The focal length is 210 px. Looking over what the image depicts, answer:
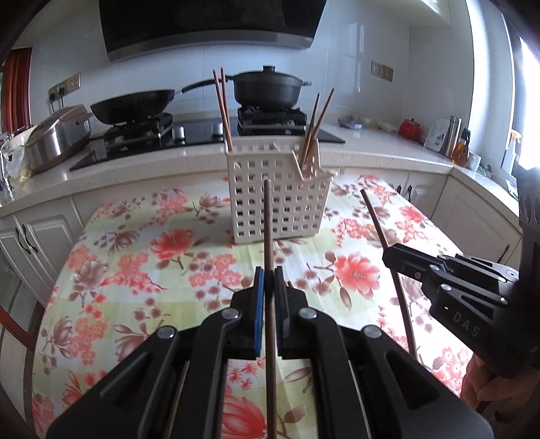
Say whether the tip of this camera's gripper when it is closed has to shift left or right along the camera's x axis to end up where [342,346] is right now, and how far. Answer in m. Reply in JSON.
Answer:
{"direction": "right", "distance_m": 0.025}

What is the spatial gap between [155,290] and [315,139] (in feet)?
1.088

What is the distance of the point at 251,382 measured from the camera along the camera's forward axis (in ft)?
0.526

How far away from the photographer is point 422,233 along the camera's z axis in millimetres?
367

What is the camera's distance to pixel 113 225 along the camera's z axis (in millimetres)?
345

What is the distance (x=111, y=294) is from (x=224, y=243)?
0.200 meters

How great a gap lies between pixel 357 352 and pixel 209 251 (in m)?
0.276

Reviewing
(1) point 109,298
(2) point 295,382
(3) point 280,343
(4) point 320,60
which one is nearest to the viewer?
(3) point 280,343

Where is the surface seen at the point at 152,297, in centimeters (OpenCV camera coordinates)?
(-15.4, 9.9, 23.1)

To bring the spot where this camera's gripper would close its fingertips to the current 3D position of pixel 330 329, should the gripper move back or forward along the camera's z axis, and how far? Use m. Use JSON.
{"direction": "back", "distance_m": 0.061}

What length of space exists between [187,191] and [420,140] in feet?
4.055

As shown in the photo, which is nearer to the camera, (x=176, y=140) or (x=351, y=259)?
(x=351, y=259)

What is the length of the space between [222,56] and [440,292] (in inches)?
41.26

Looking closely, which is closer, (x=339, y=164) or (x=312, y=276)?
(x=312, y=276)

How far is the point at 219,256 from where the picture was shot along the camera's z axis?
30.2 centimetres

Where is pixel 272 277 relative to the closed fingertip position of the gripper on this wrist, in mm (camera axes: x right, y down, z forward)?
(2, -3, -13)

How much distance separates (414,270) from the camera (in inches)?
4.78

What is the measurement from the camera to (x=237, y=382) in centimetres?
15.9

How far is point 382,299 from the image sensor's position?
0.243 m

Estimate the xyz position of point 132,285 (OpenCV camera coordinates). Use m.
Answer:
(-0.194, 0.090, 0.240)

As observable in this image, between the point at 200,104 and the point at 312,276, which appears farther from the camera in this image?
the point at 200,104

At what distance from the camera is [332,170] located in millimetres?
505

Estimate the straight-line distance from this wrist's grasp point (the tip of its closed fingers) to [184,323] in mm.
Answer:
151

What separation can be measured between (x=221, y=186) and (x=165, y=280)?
26.0 cm

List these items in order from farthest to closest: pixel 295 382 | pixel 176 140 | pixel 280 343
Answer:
pixel 176 140
pixel 295 382
pixel 280 343

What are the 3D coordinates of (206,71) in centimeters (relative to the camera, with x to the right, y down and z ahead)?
(-28.5, -68.4, 72.8)

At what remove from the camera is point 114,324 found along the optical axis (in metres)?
0.187
